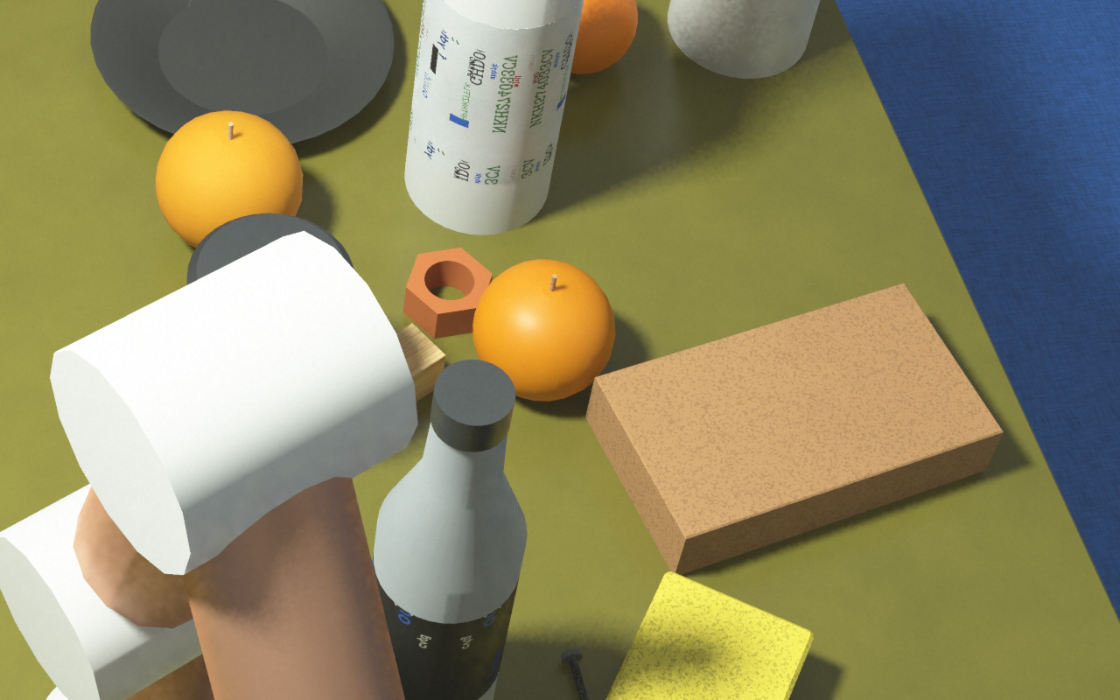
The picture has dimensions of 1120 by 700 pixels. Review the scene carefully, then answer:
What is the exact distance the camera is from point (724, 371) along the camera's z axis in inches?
44.37

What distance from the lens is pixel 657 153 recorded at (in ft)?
4.115

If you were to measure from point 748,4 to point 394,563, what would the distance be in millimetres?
460

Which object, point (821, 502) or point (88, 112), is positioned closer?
point (821, 502)

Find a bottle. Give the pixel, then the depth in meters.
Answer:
[453, 542], 0.900 meters

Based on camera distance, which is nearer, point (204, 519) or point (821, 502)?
point (204, 519)

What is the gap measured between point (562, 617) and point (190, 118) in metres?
0.339

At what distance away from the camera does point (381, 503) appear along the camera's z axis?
1.099 meters

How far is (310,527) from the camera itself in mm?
686

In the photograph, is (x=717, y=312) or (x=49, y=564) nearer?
(x=49, y=564)

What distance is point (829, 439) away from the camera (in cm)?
111.0

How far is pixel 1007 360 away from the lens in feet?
6.999

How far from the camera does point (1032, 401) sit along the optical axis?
2.109 metres

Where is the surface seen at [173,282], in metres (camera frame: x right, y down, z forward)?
(-0.192, -0.034, 1.161)

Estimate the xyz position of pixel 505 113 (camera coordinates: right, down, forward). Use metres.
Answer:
(-0.026, -0.114, 1.132)

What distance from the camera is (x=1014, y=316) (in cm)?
216.6

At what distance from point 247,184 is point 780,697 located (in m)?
0.355

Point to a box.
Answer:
(790, 427)

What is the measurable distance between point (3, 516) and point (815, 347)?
15.49 inches
